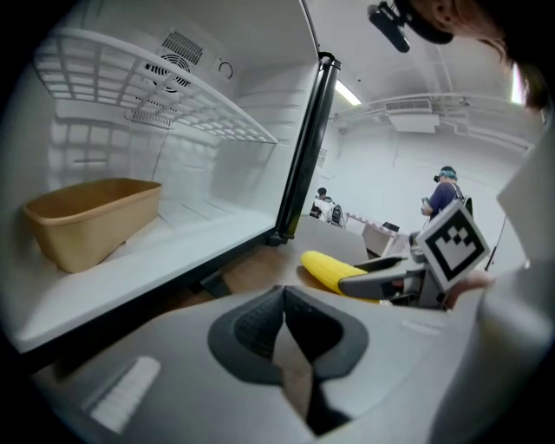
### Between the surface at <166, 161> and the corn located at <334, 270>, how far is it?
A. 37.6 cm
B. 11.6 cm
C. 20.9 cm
A

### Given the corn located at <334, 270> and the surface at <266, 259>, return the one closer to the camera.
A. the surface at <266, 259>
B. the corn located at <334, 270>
B

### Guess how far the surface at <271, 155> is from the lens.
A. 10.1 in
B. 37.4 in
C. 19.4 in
A

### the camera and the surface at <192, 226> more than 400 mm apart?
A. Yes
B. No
B

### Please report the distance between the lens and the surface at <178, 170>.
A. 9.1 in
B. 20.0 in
A

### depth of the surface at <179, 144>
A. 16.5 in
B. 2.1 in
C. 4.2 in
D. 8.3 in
D

